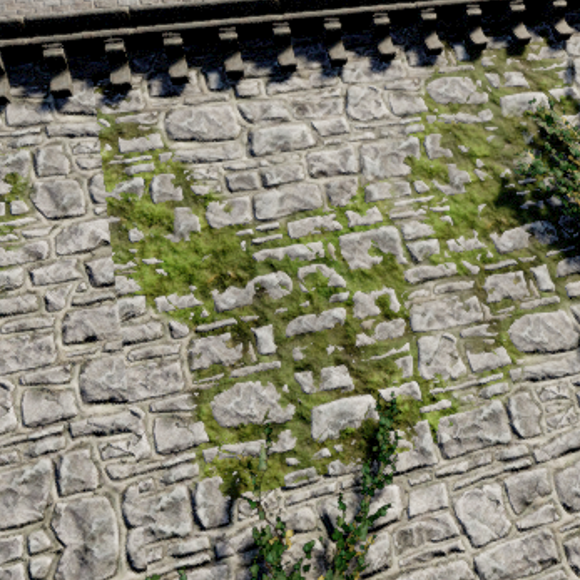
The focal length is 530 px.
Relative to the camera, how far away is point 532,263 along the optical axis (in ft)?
30.0

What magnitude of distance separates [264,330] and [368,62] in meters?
5.66

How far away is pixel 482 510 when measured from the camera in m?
8.16

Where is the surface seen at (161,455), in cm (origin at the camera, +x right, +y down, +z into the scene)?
(-179, 237, 839)

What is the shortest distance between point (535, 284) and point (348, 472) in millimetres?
4532

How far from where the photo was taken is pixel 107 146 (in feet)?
31.7

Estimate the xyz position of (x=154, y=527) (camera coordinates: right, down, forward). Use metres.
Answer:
(-1.81, 3.28, 8.16)

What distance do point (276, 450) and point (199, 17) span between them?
7760mm

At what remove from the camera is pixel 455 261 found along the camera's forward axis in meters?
9.16

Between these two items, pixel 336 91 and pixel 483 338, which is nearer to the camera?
pixel 483 338

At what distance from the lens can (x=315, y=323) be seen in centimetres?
888

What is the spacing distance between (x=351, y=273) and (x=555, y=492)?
4765 mm

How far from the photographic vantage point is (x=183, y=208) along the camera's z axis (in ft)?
30.8

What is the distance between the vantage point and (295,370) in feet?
28.5

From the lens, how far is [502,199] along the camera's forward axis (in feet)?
31.1

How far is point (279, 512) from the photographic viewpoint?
8046 mm

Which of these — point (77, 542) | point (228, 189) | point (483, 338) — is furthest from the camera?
point (228, 189)

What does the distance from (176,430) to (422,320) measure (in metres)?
4.20

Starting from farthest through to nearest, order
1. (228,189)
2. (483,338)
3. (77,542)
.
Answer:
(228,189)
(483,338)
(77,542)

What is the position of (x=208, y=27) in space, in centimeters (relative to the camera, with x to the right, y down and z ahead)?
(-147, -488, 985)

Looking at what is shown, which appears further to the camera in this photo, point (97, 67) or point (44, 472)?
point (97, 67)

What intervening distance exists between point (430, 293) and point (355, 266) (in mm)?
1380

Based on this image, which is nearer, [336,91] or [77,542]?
[77,542]
